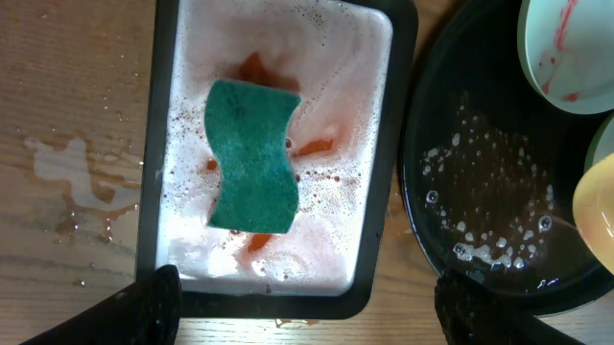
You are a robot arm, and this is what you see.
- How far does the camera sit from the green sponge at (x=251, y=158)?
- 0.241 meters.
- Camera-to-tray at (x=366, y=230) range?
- 0.285 meters.
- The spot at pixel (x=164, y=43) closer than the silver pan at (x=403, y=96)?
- Yes.
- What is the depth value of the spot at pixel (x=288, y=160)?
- 0.269 meters.
